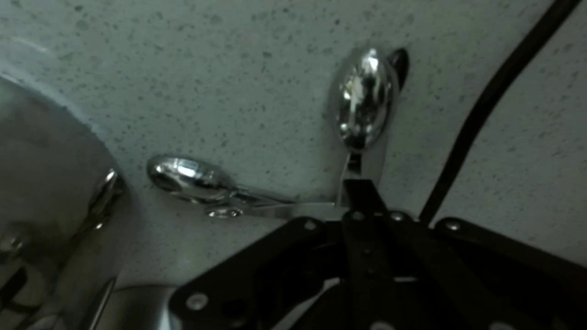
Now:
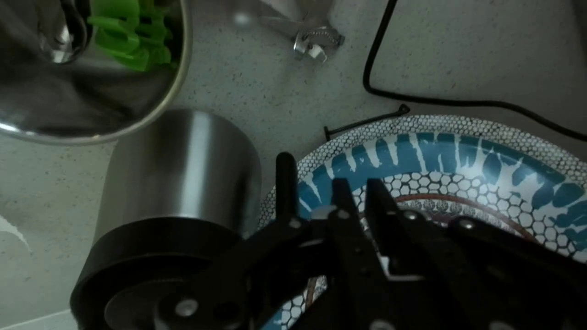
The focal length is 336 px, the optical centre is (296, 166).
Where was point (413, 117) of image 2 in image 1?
hidden
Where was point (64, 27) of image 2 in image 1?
out of view
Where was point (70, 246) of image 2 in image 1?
out of view
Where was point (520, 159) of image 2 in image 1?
out of view
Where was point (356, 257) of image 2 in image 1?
on the gripper
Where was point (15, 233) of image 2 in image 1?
out of view
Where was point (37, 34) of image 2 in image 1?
out of view
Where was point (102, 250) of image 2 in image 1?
moved
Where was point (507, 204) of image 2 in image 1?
out of view
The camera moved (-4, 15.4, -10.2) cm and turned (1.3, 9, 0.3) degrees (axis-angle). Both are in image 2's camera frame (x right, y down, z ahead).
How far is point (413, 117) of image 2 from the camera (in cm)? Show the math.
Match in image 1: hidden, so can't triangulate
Estimated depth ≈ 37.0 cm
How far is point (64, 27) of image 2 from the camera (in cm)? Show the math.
Match in image 1: out of view, so can't triangulate
Estimated depth ≈ 26.6 cm
